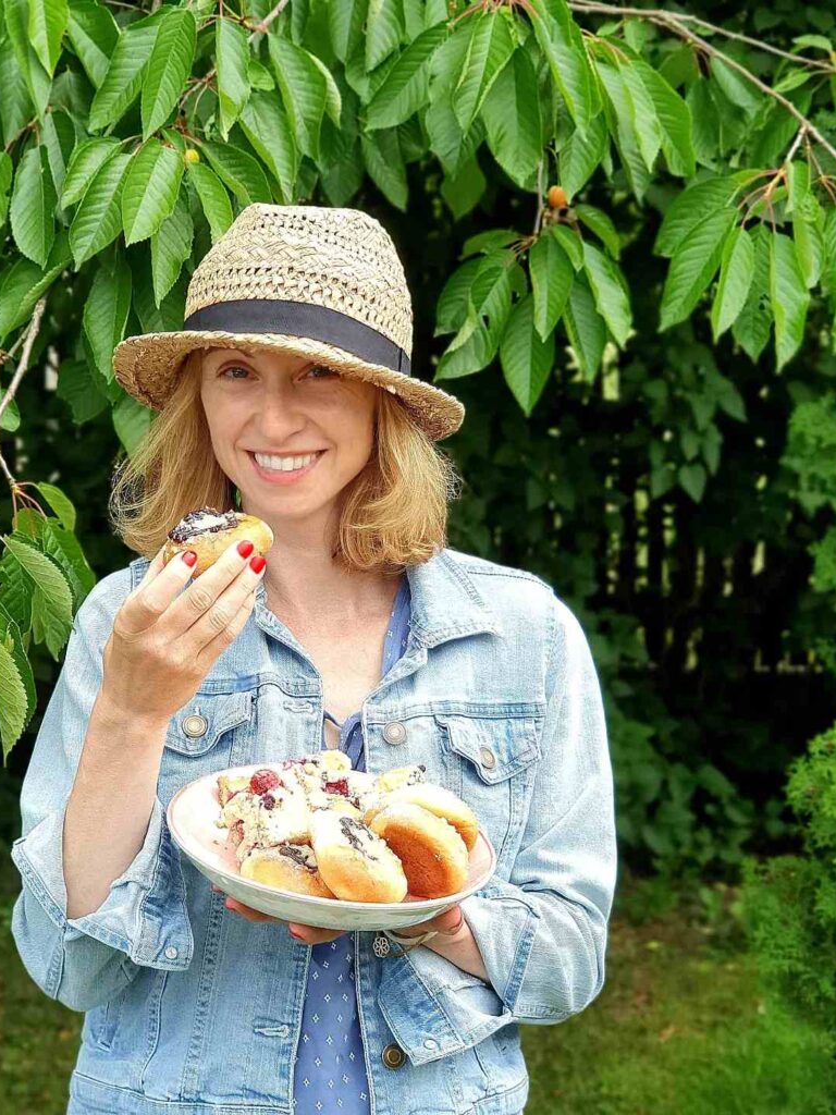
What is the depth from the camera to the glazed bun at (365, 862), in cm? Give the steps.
Edge pixels: (315, 861), (400, 861)
Physical span parallel to the image plane ≈ 8.3 cm
Apparent span = 400 - 315 = 85 px
Focal length ≈ 1390 px
Distance from the camera = focal length * physical span / apparent span = 1390 * 8.3 / 85 = 135.7 cm
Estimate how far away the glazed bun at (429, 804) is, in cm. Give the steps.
Edge pixels: (378, 795), (479, 829)
Physical span parallel to the image plane ≈ 11.2 cm
Apparent span = sqrt((479 - 378)^2 + (829 - 795)^2) = 107 px
Distance from the camera = focal length * physical span / apparent span = 1390 * 11.2 / 107 = 145.5 cm
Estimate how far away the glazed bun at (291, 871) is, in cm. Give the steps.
Edge pixels: (239, 871), (325, 885)
Physical span parallel to the image plane ≈ 8.6 cm
Apparent span = sqrt((325 - 239)^2 + (885 - 871)^2) = 87 px
Distance from the camera = focal length * physical span / apparent span = 1390 * 8.6 / 87 = 137.4 cm
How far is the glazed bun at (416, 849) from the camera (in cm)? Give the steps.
Edge pixels: (399, 802), (451, 895)
Physical span parallel to the image plane ≈ 10.6 cm
Apparent span = sqrt((451 - 399)^2 + (895 - 802)^2) = 107 px
Distance from the camera = focal length * physical span / apparent span = 1390 * 10.6 / 107 = 137.7 cm
